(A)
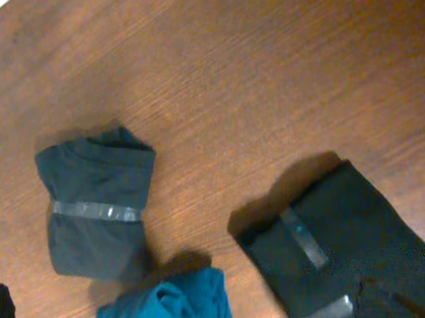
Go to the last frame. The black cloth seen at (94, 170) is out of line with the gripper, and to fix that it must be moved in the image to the right.
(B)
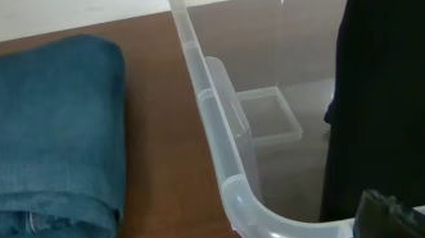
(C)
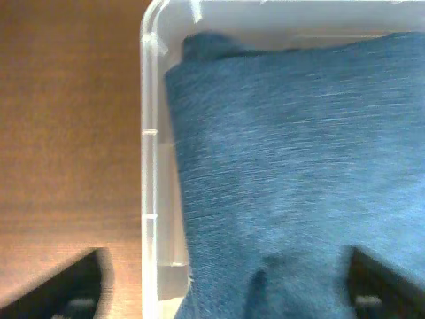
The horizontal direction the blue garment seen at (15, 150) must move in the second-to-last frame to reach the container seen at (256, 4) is right.
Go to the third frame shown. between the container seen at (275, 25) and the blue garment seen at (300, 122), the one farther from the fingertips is the container.
